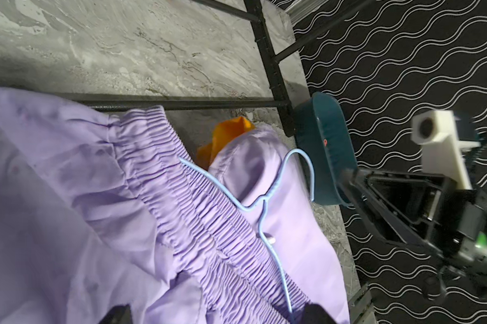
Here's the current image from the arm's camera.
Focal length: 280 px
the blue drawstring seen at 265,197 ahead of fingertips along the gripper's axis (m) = 0.158
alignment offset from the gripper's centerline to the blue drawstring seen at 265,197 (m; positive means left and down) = (-0.043, 0.054)
